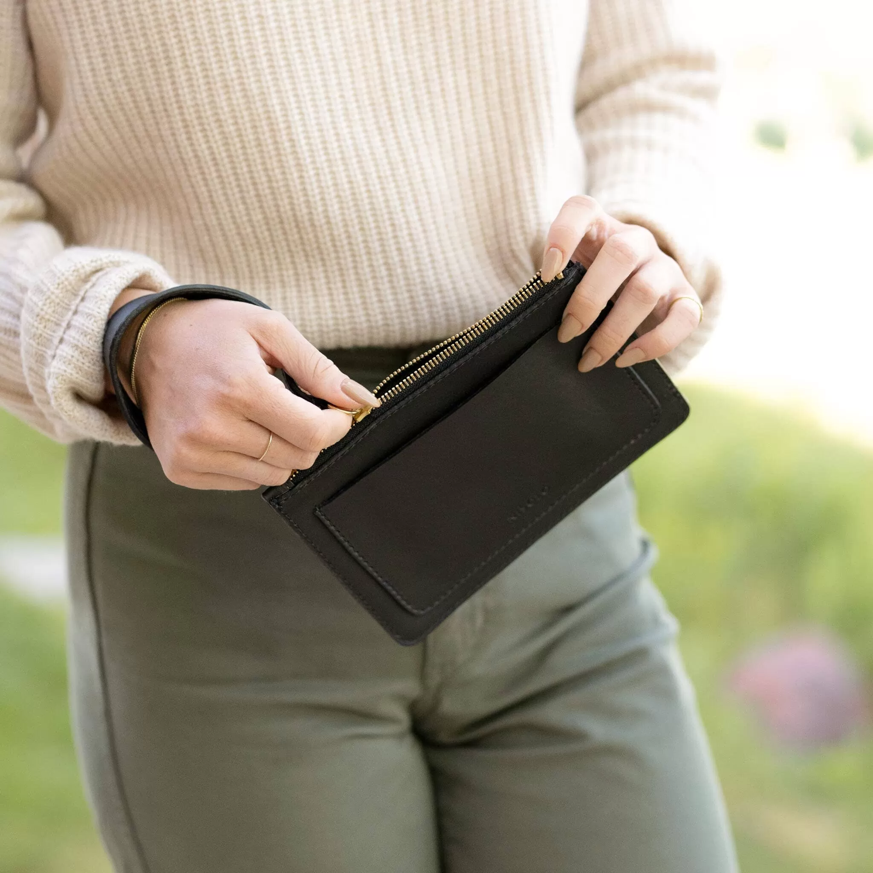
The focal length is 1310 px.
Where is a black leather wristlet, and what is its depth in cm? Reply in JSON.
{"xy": [473, 458], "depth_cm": 68.0}
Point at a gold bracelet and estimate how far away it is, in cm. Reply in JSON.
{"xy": [140, 340], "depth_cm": 63.3}
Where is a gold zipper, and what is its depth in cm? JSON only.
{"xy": [445, 351], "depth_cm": 66.1}
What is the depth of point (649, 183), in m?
0.76
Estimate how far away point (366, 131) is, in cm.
70.9
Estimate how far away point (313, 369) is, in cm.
60.4
